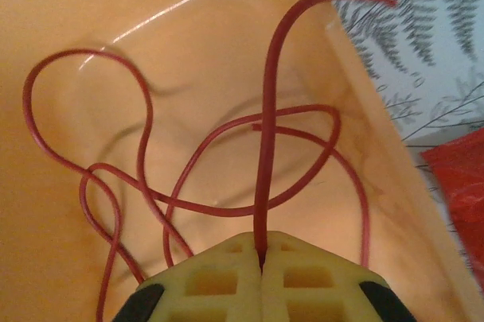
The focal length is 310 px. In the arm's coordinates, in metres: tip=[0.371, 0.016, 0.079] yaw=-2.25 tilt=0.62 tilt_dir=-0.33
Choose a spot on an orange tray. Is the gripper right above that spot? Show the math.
Orange tray: at (95, 4)
Spot straight below the gripper: (289, 219)
Gap right in the picture ≈ -0.093 m
Gap up in the picture ≈ 0.112 m
Picture right, in the arm's axes = (cos(yaw), sin(yaw)) = (cos(-2.25), sin(-2.25)) = (-0.628, -0.778)
Picture up, in the arm's axes = (-sin(yaw), cos(yaw)) = (0.778, -0.628)
Move = gap right · picture right + gap up · picture up = -0.093 · (-0.628, -0.778) + 0.112 · (0.778, -0.628) = (0.146, 0.002) m
Target = tip + move = (0.371, 0.016) + (0.146, 0.002) = (0.517, 0.018) m
Distance to move = √(0.146² + 0.002²) = 0.146 m
Lined up (within 0.02 m)? 0.146 ≥ 0.02, so no
